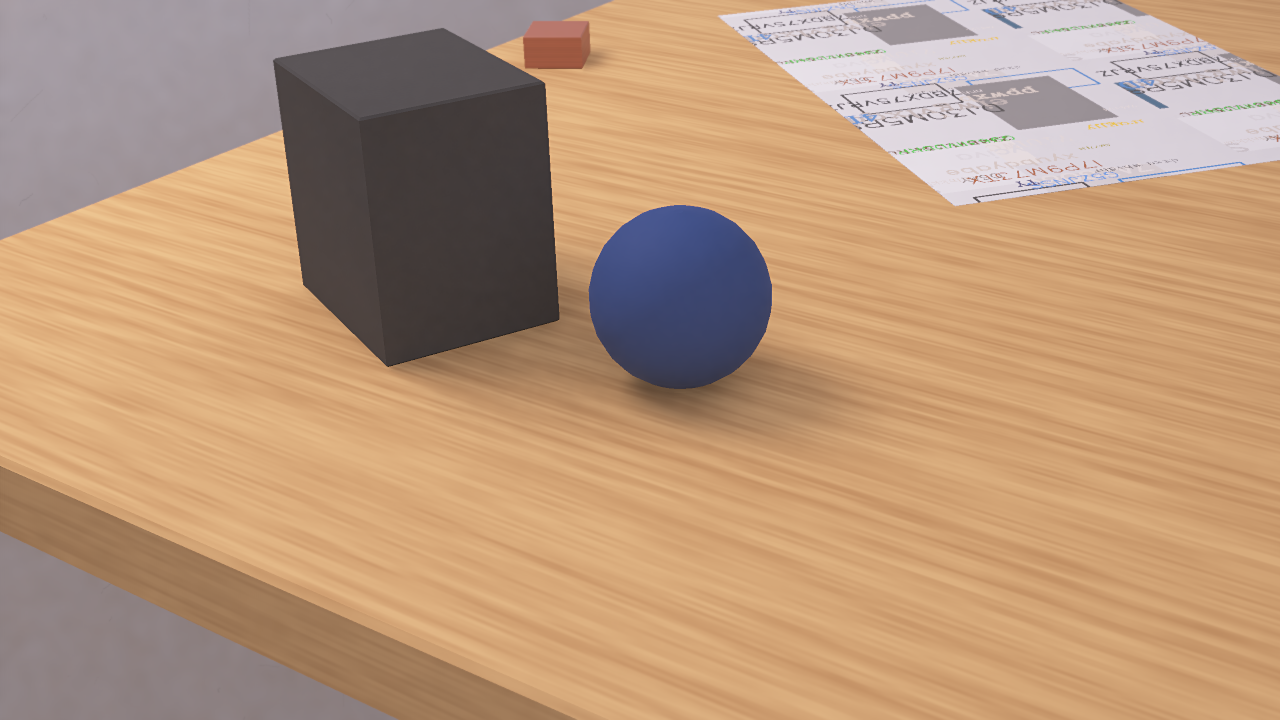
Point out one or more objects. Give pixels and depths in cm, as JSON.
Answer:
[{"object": "box", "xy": [420, 191], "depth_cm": 53.3}]

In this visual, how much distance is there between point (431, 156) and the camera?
530 mm

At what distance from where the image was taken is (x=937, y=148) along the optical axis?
71.9 cm

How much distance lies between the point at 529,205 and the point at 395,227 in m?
0.05

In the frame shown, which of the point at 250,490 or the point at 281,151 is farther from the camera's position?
the point at 281,151

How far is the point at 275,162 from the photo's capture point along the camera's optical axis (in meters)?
0.73

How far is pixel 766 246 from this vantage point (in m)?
0.63

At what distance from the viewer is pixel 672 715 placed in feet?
1.27

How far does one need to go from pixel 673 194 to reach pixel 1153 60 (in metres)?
0.28

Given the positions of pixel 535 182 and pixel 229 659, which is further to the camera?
pixel 229 659

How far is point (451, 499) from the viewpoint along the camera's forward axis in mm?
476

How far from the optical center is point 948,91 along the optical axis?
30.98 inches

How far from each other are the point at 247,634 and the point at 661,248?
0.16 meters

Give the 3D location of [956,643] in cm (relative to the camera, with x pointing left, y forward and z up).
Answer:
(-7.6, 40.9, -6.8)

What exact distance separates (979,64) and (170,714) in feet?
2.31

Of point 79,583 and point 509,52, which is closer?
point 509,52

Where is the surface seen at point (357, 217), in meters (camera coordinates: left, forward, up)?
(0.090, 0.538, 0.045)

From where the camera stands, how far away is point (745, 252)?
508 mm
